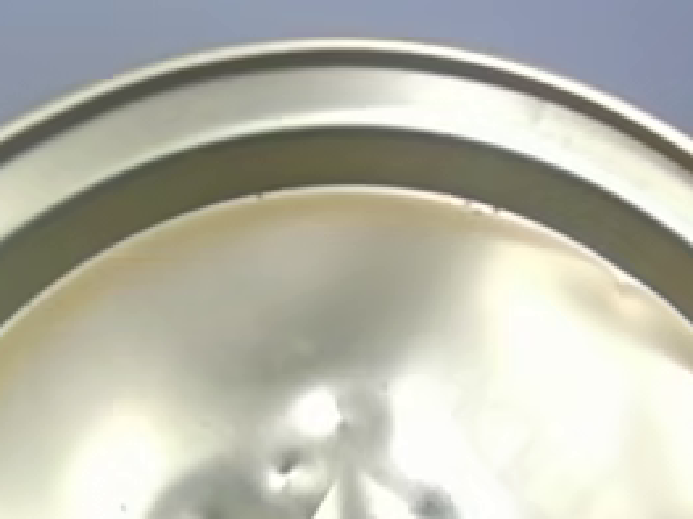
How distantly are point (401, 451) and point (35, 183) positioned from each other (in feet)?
0.230

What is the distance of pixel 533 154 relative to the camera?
0.546 ft

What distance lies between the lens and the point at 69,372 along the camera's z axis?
0.539 feet

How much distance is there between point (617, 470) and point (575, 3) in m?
0.146

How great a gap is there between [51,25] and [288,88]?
0.071m

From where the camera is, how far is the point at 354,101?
16.9cm

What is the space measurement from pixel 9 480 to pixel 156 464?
0.073 ft

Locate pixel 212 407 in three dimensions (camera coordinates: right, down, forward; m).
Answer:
(-0.021, 0.023, 0.162)

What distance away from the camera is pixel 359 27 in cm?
24.4

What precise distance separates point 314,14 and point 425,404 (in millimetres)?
111

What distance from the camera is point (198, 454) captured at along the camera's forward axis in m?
0.160

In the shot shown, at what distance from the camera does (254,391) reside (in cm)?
16.3

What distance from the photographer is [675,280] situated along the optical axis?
16.5 cm

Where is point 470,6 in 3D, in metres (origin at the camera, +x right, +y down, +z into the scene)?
(0.030, -0.060, 0.252)

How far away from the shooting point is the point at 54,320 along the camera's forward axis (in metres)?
0.168

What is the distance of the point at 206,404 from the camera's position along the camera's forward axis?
0.532ft

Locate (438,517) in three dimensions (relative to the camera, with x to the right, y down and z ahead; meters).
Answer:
(0.014, 0.040, 0.155)
